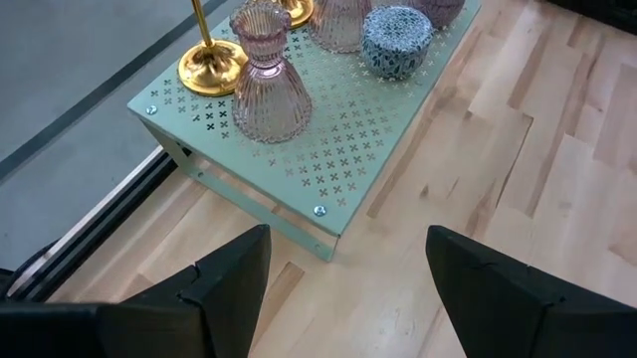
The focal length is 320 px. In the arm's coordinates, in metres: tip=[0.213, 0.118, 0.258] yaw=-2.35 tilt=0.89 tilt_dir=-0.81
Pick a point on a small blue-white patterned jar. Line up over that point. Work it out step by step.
Small blue-white patterned jar: at (396, 28)
Where the gripper would land: (323, 330)
Offset right in the image ≈ 0.057 m
Offset up in the image ≈ 0.217 m
Image right, in the arm's axes = (cos(yaw), sin(yaw)) = (cos(-2.35), sin(-2.35)) = (-0.703, -0.711)
Image up, in the arm's axes = (-sin(yaw), cos(yaw)) = (0.711, -0.703)
Move = offset right × image right + offset up × image up = 0.057 × (-0.703, -0.711) + 0.217 × (0.711, -0.703) = (0.114, -0.193) m
Target = tip + move = (0.213, 0.118) + (0.114, -0.193) = (0.327, -0.075) m
Length of the move = √(0.114² + (-0.193)²) = 0.224 m
Already lined up (within 0.02 m)? 0.224 ≥ 0.02, so no
